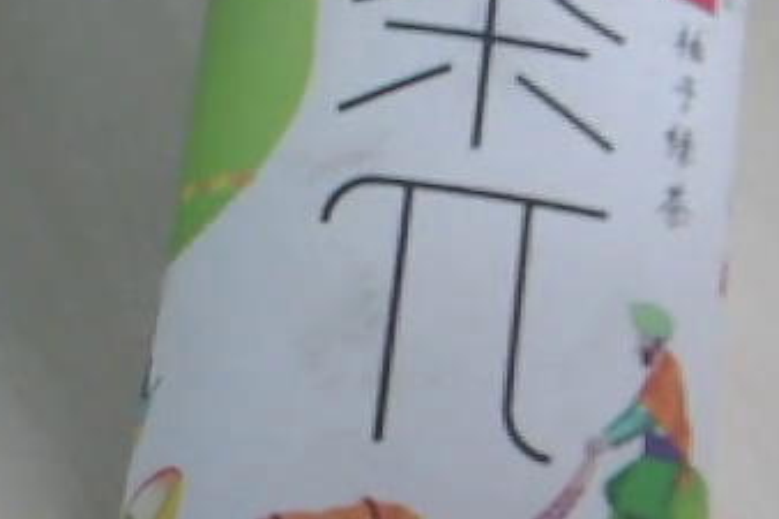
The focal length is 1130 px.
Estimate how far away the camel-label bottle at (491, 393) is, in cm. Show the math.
Physical span ~ 5.6 cm
Endpoints: (150, 372), (713, 408)
Apparent span = sqrt((713 - 150)**2 + (408 - 372)**2) = 564 px
Depth = focal length * physical span / apparent span = 1130 * 5.6 / 564 = 11.2 cm
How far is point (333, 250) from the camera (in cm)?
10.6
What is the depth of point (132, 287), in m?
0.166
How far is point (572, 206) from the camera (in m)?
0.109
